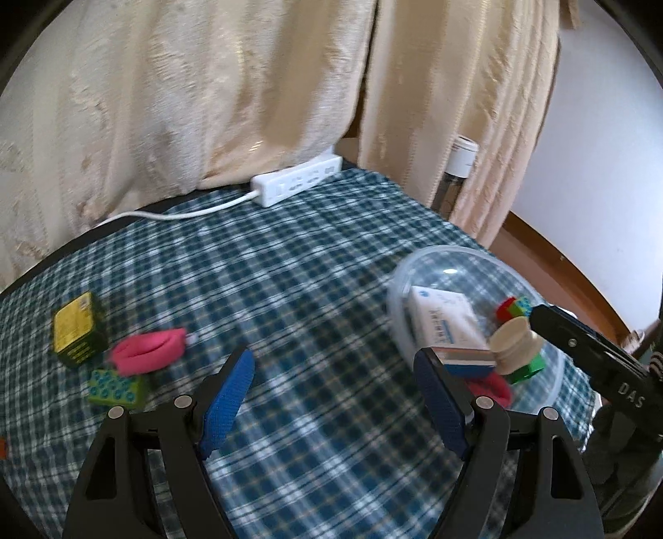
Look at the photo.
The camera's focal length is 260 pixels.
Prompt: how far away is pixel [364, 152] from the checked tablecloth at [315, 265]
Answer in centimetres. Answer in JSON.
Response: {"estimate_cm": 37.2}

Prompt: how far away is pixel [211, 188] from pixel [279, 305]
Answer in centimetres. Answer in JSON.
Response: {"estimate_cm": 27.5}

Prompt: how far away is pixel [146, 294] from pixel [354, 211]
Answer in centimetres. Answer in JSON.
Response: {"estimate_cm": 31.3}

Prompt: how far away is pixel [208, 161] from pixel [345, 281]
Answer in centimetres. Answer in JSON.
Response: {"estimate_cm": 28.3}

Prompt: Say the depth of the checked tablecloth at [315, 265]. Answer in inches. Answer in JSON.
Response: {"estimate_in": 11.4}

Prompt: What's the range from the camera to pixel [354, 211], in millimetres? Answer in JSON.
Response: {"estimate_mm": 386}

